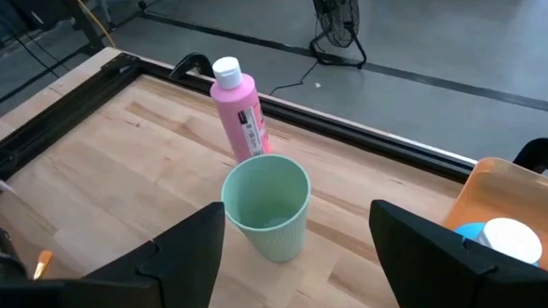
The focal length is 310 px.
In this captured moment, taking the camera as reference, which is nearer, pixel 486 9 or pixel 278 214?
pixel 278 214

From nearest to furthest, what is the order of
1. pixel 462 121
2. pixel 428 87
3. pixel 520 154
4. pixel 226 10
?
pixel 520 154 < pixel 462 121 < pixel 428 87 < pixel 226 10

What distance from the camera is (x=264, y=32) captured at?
92.46 inches

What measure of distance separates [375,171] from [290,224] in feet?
0.62

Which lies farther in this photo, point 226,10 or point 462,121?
point 226,10

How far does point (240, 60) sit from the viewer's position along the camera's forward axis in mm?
2159

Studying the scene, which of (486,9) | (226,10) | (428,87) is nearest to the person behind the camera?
(428,87)

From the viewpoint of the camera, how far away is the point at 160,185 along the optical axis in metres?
0.44

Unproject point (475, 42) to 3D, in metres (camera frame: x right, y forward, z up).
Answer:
(1.254, 1.886, 0.692)

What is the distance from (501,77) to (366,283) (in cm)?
185.8

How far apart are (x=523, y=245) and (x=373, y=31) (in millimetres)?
2242

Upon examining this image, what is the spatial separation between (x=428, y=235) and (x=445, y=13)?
2580 millimetres

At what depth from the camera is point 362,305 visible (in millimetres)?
299

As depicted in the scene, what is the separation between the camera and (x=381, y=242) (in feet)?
0.31

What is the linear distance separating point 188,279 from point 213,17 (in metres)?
2.88

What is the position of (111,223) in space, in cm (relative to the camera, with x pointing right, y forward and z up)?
(-21.8, 40.6, -9.4)

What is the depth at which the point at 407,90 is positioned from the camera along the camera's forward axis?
1.70m

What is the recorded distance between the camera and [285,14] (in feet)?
8.12

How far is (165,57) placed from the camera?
7.717 feet

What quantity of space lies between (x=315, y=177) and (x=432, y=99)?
1.50 meters

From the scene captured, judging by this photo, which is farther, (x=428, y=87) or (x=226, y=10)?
(x=226, y=10)

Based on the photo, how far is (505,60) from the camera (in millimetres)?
1746

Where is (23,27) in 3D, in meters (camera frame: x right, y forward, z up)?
(-2.450, 2.960, 1.233)
